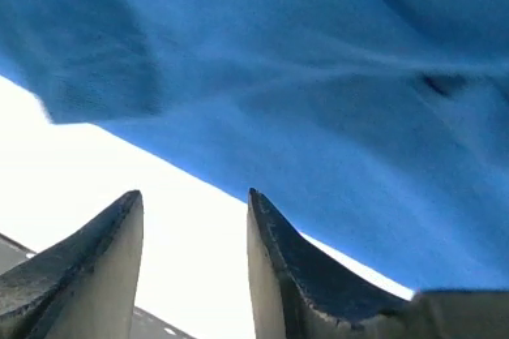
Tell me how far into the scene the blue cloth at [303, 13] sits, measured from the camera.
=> ~13.4 centimeters
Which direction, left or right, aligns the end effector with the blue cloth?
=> Right
